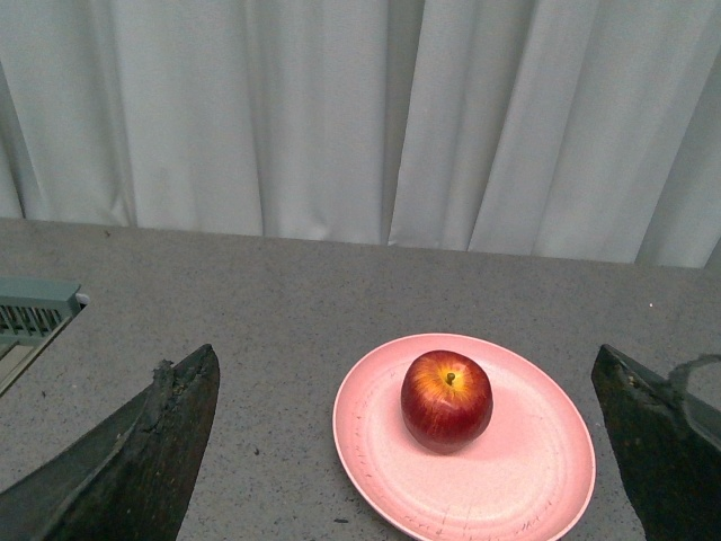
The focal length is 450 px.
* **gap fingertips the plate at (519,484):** 0.335 metres
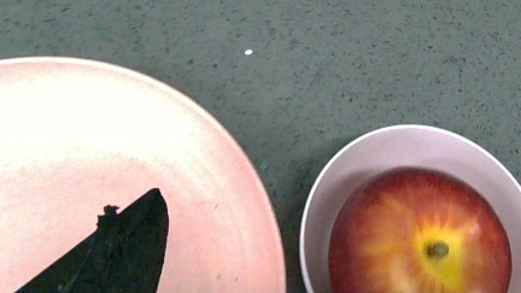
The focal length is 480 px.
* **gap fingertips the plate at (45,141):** 0.202 metres
